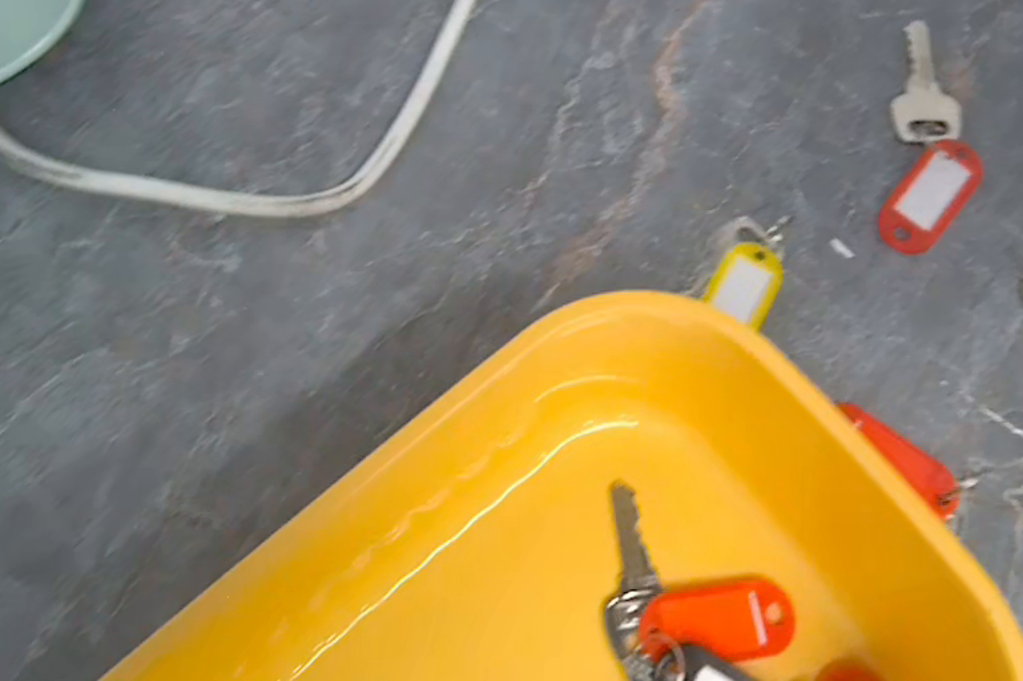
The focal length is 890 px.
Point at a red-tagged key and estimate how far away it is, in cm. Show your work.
Location: (933, 196)
Endpoints: (891, 246), (969, 147)
Apparent size = sqrt((969 - 891)^2 + (246 - 147)^2) = 126 px
Real size ≈ 4.9 cm
Depth = focal length * real size / apparent size = 890 * 4.9 / 126 = 34.6 cm
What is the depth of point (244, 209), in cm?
32.1
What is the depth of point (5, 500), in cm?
29.6
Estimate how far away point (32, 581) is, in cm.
28.7
